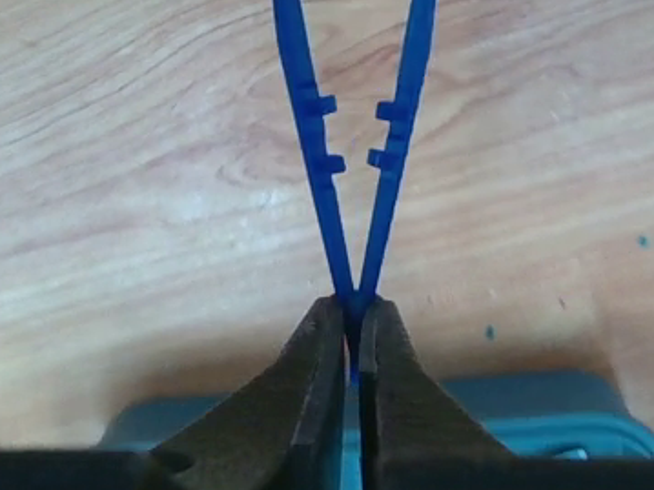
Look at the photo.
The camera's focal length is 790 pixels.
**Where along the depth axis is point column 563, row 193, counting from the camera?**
7.4 inches

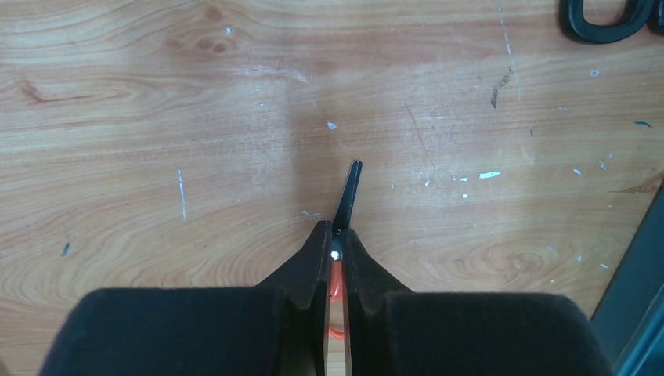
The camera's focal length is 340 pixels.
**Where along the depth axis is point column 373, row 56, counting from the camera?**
5.0 inches

